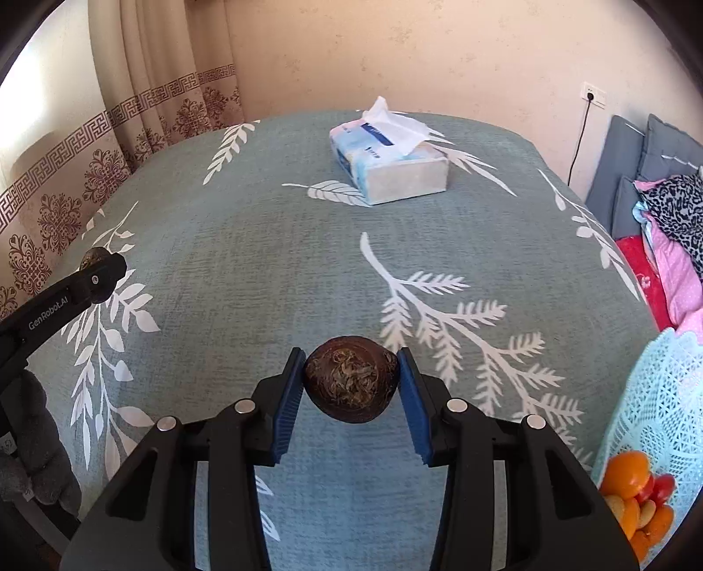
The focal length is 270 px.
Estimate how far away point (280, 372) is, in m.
0.163
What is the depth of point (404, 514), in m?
0.104
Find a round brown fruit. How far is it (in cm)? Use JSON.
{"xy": [352, 379], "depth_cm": 9.7}
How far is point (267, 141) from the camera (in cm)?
35.4
